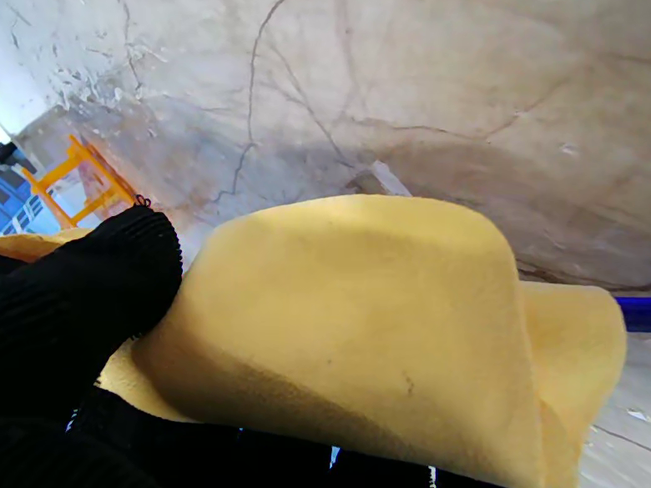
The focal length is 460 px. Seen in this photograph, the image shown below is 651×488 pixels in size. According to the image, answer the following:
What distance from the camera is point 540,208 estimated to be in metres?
0.10

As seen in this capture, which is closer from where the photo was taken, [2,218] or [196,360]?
[196,360]

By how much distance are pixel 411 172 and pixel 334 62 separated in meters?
0.03

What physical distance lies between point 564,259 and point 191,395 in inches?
3.23

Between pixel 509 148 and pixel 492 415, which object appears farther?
pixel 509 148

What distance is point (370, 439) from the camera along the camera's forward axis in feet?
0.24

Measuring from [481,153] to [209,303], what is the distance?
63mm

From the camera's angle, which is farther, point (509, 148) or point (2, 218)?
point (2, 218)

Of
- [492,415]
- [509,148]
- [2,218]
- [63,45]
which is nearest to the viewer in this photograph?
[492,415]

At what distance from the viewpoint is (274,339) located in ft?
0.25

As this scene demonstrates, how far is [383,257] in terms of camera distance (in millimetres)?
77

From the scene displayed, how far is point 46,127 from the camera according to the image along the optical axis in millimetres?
408

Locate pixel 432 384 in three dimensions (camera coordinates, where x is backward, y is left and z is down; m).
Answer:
(-0.070, -0.016, 0.021)

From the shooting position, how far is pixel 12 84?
37.9cm

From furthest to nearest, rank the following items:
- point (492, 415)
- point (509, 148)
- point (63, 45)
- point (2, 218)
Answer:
1. point (2, 218)
2. point (63, 45)
3. point (509, 148)
4. point (492, 415)

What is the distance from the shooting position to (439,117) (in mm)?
99

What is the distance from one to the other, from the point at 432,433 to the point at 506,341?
0.057ft

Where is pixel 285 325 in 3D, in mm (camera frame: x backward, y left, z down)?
(-77, 7, 14)

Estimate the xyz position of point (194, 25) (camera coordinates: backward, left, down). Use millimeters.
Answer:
(-134, 39, -65)

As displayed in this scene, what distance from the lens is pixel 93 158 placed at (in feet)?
1.10

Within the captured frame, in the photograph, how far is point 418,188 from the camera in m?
0.12

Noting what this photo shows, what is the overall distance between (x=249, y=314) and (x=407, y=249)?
0.095ft

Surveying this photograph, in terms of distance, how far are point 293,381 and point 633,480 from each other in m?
0.13
